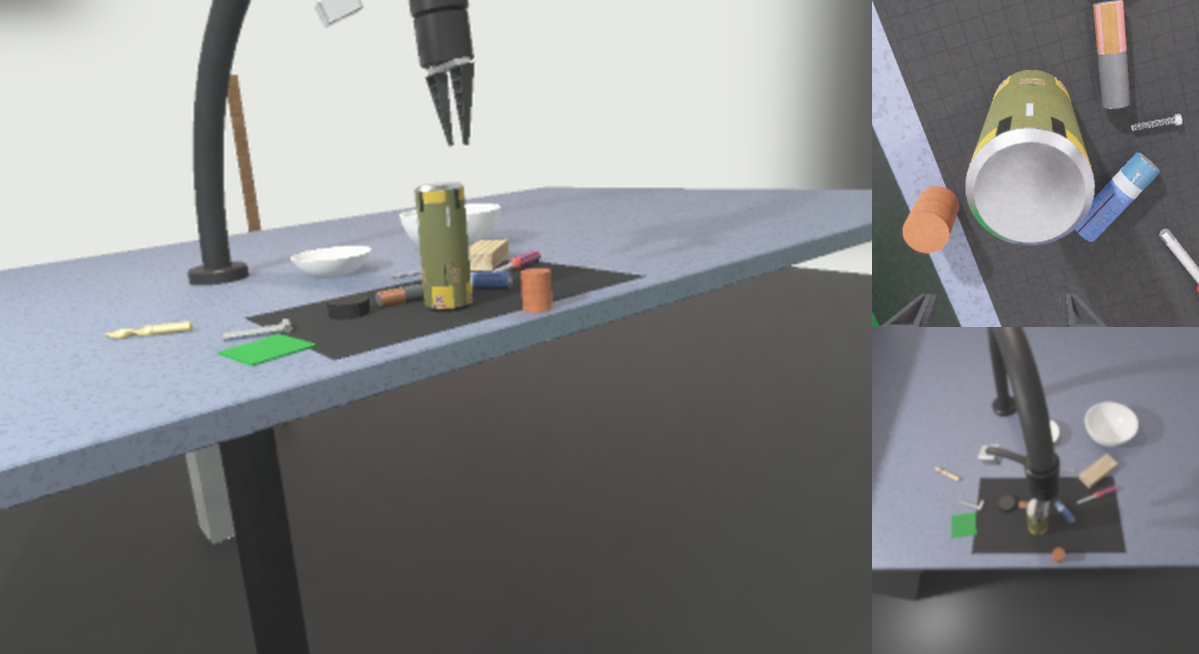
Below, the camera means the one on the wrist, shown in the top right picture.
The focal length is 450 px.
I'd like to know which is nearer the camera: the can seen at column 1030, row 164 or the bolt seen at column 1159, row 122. The can.
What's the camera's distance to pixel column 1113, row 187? Its depth is about 31.0 cm.
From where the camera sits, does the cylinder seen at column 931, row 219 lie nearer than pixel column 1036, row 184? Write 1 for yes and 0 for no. 0
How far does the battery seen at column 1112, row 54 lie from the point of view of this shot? Around 27.4 cm.
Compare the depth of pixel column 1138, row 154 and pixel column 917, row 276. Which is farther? Pixel column 917, row 276 lies farther out.
